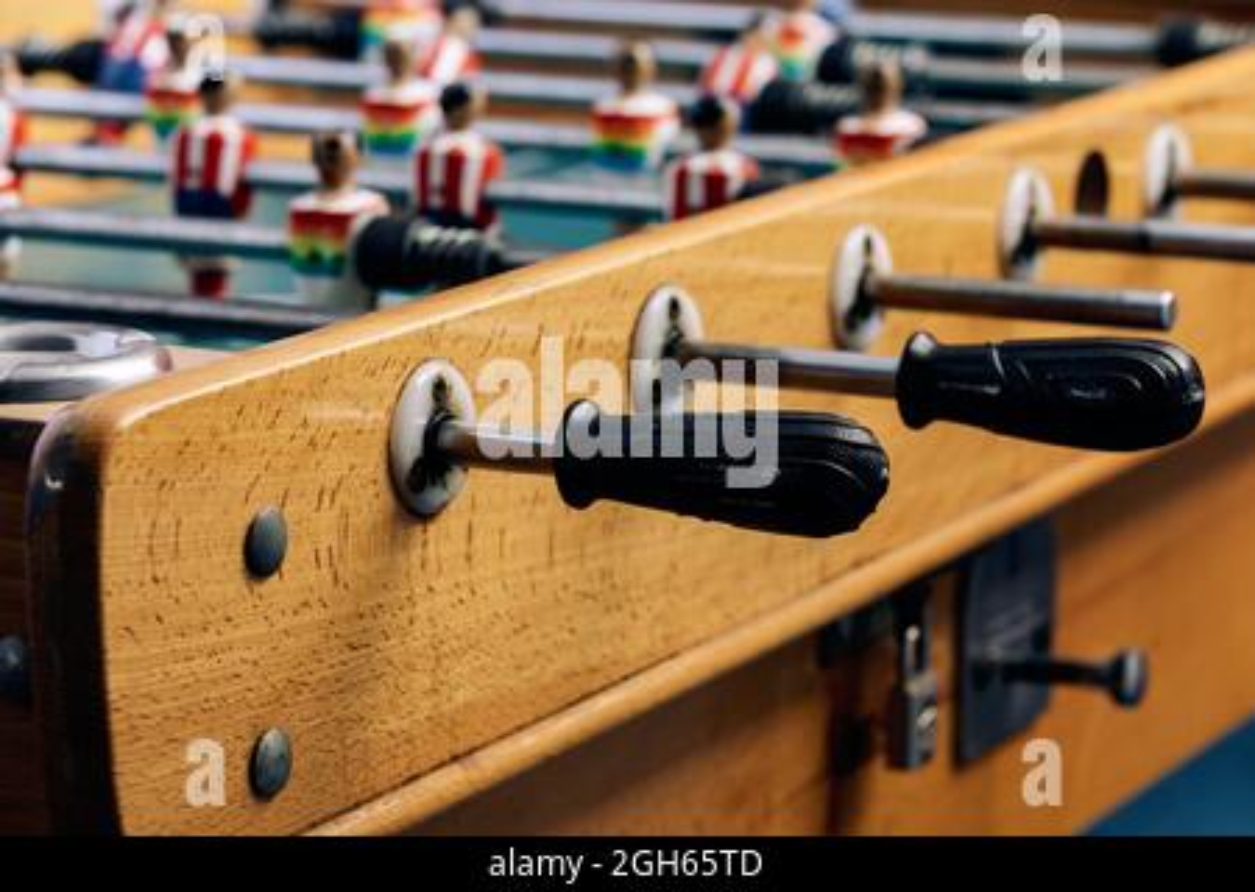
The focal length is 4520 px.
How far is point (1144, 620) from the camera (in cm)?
238.2
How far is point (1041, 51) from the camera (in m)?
2.58
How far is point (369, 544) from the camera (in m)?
1.64
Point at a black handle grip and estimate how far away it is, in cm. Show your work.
Location: (704, 464)
Opposite edges: (559, 452), (888, 480)
Size in the image = √((888 − 559)² + (480 − 452)²) = 330 px
True size ≈ 11.5 cm
Depth = focal length × true size ÷ size in the image = 4520 × 11.5 ÷ 330 = 157.5 cm
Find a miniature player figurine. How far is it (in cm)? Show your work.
Location: (213, 177)
Opposite edges: (207, 296), (218, 73)
Size in the image = √((218 − 207)² + (296 − 73)²) = 223 px
True size ≈ 10.9 cm
Depth = focal length × true size ÷ size in the image = 4520 × 10.9 ÷ 223 = 220.9 cm
